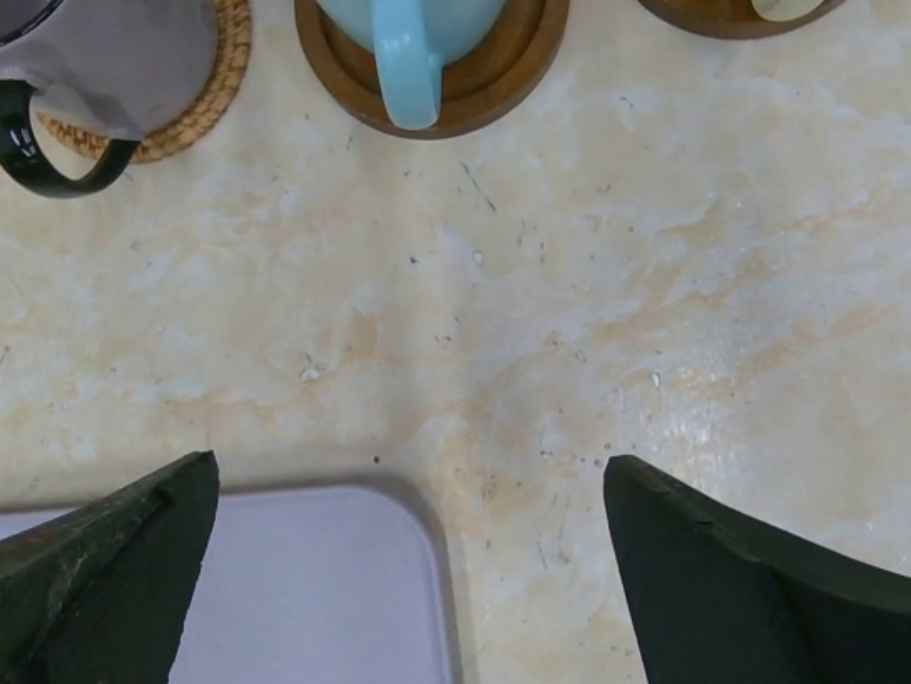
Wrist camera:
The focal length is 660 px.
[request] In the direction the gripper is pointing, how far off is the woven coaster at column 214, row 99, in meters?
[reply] 0.184
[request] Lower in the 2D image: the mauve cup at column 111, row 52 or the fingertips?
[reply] the fingertips
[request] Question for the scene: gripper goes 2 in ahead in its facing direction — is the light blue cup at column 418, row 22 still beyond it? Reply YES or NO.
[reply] YES
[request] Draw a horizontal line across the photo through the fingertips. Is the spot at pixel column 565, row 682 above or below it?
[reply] below
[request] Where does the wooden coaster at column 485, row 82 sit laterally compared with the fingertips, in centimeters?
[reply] right: 2.7
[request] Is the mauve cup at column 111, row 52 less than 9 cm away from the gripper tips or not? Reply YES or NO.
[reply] NO
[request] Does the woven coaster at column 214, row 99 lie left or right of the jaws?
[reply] left
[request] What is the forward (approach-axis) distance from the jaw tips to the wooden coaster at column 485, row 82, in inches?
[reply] 6.7
